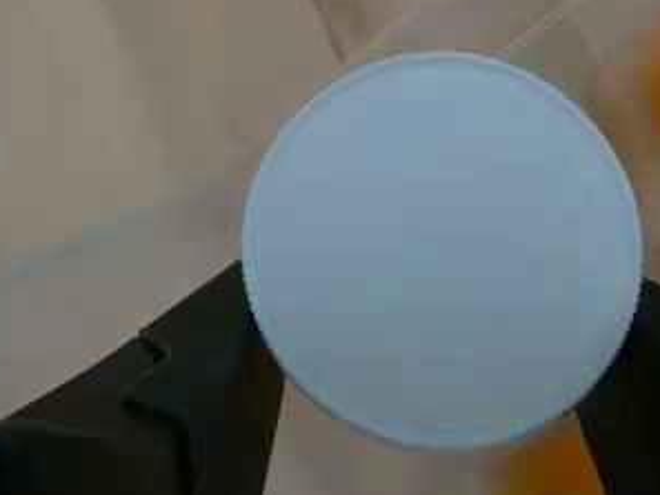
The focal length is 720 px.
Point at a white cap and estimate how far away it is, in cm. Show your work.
Pixel: (443, 243)
Endpoints: (243, 250), (641, 250)
Size in pixels = 641 - 243 = 398 px
Actual size ≈ 4.4 cm
Distance = focal length * actual size / size in pixels = 720 * 4.4 / 398 = 8.0 cm
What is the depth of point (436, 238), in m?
0.080
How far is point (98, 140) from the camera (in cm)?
17.0
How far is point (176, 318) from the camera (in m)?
0.079
